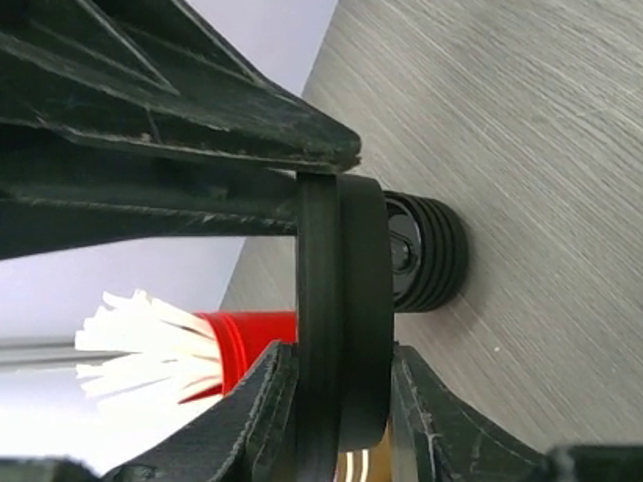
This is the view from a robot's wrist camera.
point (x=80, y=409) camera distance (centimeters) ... 80.2
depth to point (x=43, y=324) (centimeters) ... 80.2
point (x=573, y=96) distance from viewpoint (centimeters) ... 39.1
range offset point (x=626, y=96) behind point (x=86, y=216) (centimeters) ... 23.4
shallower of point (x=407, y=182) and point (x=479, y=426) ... point (x=479, y=426)
